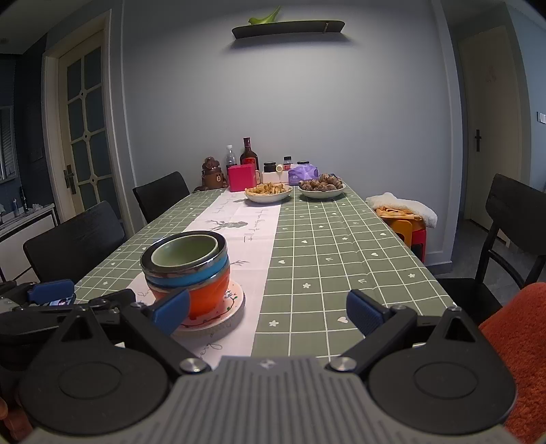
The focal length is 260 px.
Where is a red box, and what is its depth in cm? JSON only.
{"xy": [241, 175], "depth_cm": 118.4}
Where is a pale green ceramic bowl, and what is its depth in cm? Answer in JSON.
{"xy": [190, 250], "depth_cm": 37.5}
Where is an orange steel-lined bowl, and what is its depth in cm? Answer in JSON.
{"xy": [205, 296], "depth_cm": 32.0}
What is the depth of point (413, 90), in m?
1.170
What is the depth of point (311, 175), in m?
1.184
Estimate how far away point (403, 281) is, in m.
0.400
